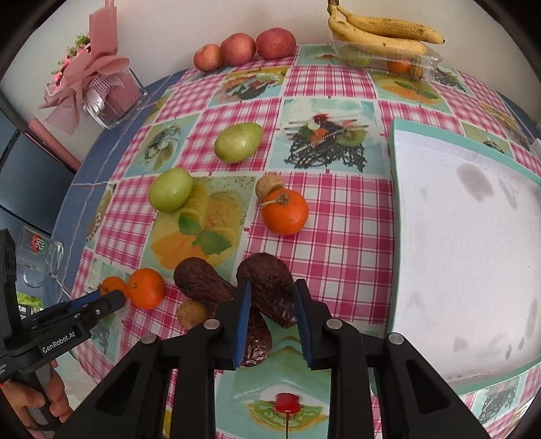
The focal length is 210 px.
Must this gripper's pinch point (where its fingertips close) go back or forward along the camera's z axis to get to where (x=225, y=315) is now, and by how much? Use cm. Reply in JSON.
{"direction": "back", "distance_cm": 4.4}

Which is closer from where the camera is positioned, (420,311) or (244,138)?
(420,311)

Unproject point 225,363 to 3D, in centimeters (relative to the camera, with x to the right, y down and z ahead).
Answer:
(-1.6, 4.8, 6.4)

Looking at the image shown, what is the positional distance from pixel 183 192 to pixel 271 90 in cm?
19.2

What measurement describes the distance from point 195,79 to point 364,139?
14.76 inches

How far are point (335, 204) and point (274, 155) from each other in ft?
0.272

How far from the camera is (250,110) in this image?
0.239 m

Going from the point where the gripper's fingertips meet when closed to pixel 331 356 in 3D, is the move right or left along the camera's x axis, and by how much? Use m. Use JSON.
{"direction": "right", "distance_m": 0.021}

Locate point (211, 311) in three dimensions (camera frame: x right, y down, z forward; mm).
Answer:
(-45, 61, 148)

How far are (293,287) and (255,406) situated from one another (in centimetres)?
10.8

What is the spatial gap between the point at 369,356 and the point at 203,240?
16.4 centimetres

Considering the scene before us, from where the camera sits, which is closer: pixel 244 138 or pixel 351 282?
pixel 351 282

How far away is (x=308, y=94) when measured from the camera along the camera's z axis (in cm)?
22.3

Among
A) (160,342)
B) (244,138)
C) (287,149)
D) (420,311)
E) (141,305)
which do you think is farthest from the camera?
(287,149)

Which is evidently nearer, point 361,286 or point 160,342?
point 160,342

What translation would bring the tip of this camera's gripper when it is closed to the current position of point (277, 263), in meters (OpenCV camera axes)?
(0.004, -0.017, 0.002)

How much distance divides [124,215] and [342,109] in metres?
0.311

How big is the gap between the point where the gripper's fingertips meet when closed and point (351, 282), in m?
0.061

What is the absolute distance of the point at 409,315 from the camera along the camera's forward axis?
0.119 meters

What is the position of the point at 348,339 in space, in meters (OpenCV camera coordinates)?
(0.029, 0.040, 0.066)

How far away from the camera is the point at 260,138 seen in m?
0.193

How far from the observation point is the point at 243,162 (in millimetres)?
209

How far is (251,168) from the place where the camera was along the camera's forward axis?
0.203 meters

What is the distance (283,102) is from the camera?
0.228 m

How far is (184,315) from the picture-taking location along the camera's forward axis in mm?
139

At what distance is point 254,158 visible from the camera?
20.8 centimetres

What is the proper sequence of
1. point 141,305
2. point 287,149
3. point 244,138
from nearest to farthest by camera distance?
point 141,305, point 244,138, point 287,149
